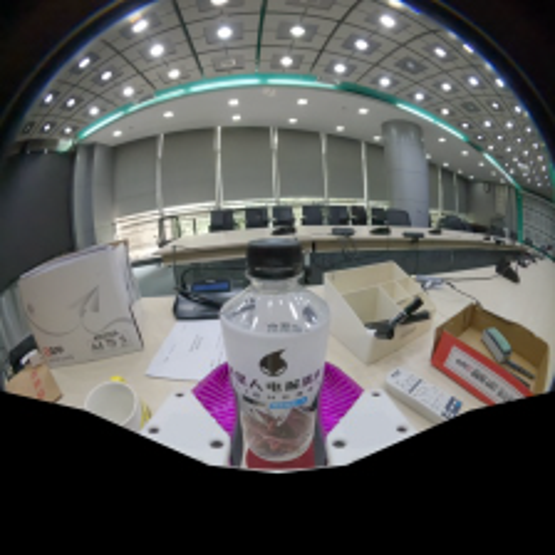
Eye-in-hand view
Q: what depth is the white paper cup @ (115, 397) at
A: 0.17 meters
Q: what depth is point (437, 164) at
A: 5.48 meters
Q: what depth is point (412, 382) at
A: 0.24 meters
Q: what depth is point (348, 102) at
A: 2.81 meters
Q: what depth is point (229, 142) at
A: 4.23 meters
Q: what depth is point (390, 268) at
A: 0.49 meters
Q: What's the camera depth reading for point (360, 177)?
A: 5.39 meters
